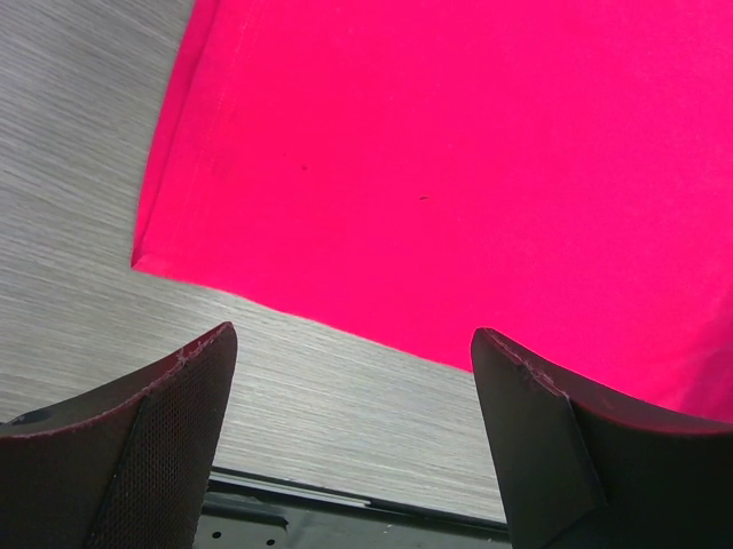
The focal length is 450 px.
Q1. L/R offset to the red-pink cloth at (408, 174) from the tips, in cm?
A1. Just about 2.9 cm right.

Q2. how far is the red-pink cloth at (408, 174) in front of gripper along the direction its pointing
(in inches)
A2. Around 5.5 in forward.

